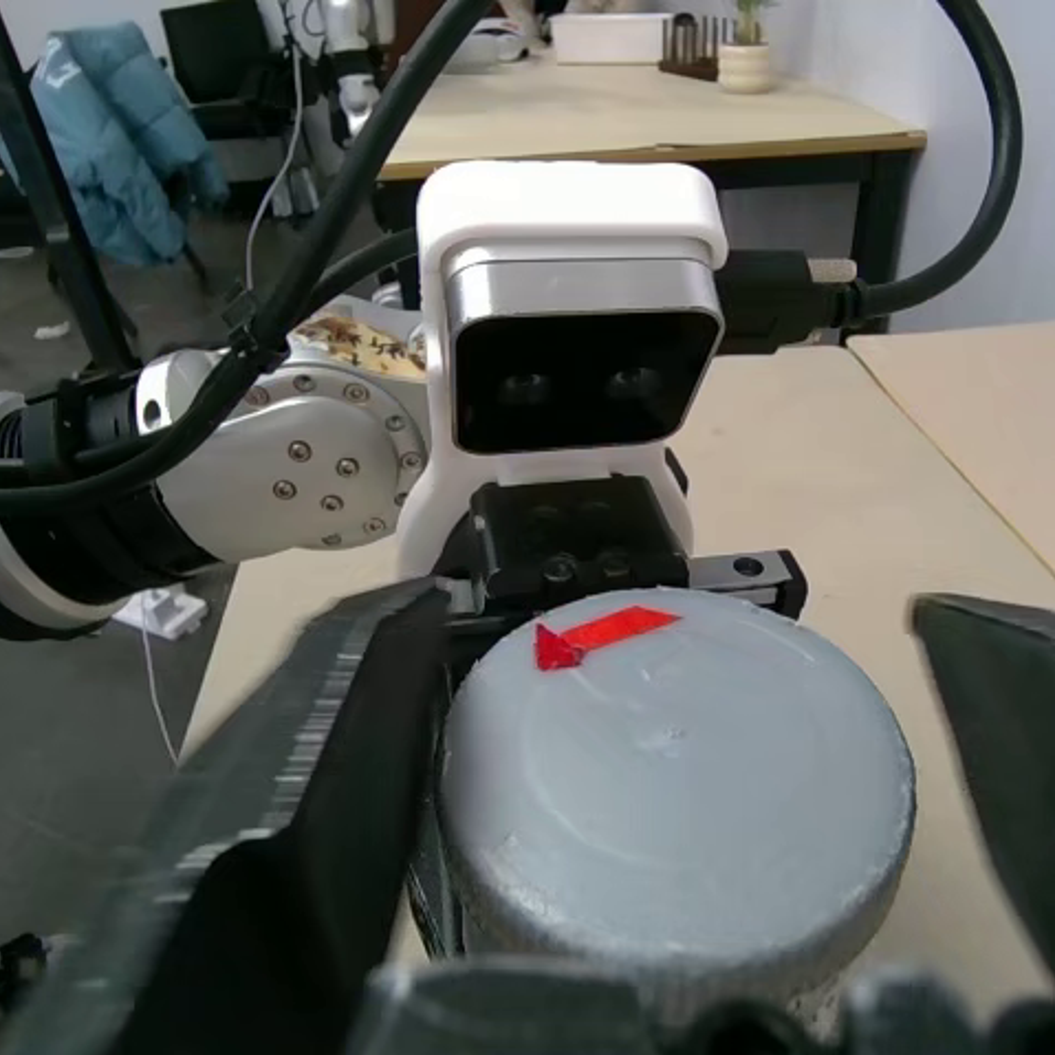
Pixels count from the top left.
Any idea how wide the grey lid at (x=679, y=805) is?
[A] 0.05 meters
[B] 0.02 meters
[C] 0.03 meters
[D] 0.08 meters
-> A
